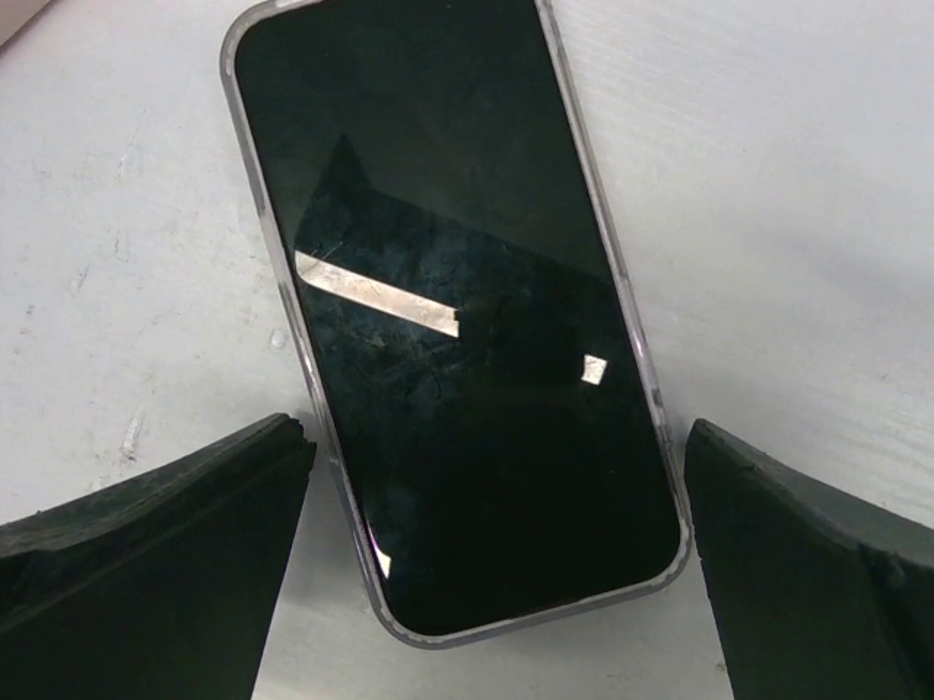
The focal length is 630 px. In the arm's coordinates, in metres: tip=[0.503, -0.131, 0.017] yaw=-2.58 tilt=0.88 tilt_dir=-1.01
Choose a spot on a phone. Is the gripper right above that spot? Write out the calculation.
Phone: pixel (458, 314)
Going straight down, the gripper lands at: (490, 429)
Offset right in the picture ≈ -0.008 m
Offset up in the picture ≈ 0.027 m
Picture right, in the arm's axes = (cos(yaw), sin(yaw)) = (cos(-2.58), sin(-2.58)) = (-0.846, -0.533)
Picture up, in the arm's axes = (-sin(yaw), cos(yaw)) = (0.533, -0.846)
Move = offset right * picture right + offset up * picture up = -0.008 * (-0.846, -0.533) + 0.027 * (0.533, -0.846) = (0.021, -0.019) m
New position = tip + move = (0.503, -0.131) + (0.021, -0.019) = (0.524, -0.150) m
Length of the move = sqrt(0.021^2 + (-0.019)^2) = 0.028 m
Lined up (within 0.02 m)? 0.028 >= 0.02, so no
